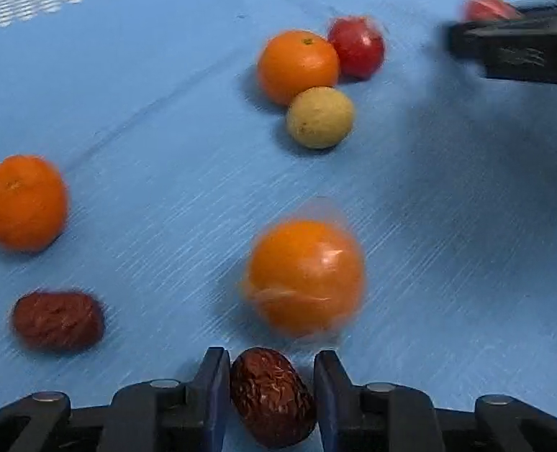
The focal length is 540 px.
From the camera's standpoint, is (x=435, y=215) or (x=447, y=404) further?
(x=435, y=215)

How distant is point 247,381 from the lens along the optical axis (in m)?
0.13

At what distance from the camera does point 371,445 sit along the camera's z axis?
3.81 inches

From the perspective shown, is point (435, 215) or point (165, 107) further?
point (165, 107)

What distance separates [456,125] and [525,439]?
6.56 inches

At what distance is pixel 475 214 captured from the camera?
0.648 ft

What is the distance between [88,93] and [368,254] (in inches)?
5.80

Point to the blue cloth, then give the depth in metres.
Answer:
(471, 213), 0.197 metres

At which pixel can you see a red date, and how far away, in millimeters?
(273, 407), 128 millimeters

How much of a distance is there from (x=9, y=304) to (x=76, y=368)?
38mm

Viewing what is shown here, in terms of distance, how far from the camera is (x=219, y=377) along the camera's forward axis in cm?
12.2

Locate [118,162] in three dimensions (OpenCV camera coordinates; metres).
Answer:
(-0.065, -0.026, 0.211)

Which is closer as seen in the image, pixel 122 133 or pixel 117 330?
pixel 117 330

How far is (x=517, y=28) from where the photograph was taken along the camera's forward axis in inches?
6.60

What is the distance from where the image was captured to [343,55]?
0.23 metres

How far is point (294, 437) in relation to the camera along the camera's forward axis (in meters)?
0.13

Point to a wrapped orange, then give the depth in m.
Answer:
(304, 276), 0.151 m

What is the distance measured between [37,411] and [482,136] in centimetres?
20.2

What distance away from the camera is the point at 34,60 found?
24.8 cm

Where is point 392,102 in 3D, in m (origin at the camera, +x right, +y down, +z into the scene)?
(0.051, -0.055, 0.231)
